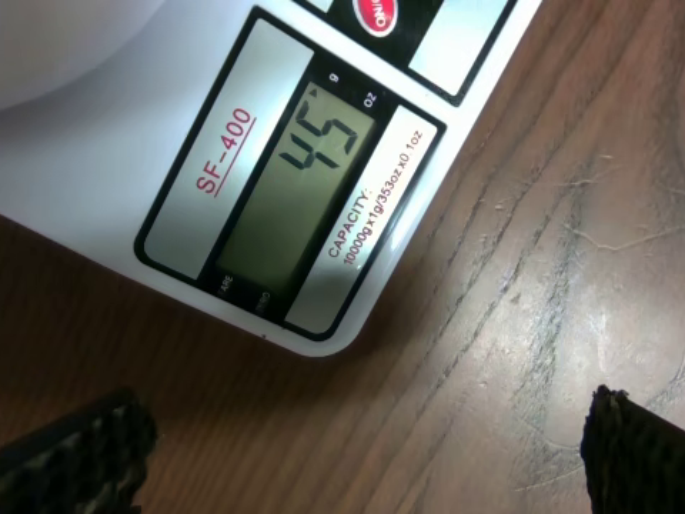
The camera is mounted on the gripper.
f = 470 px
In the wrist view, the vertical jog that puts the tool tip in line with the scale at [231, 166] is 42 mm up.
From the hand camera's perspective, the display at [298, 190] is offset from the gripper centerline by 35 mm up.
Laterally, the scale lies away from the gripper tips by 34 mm to the left.
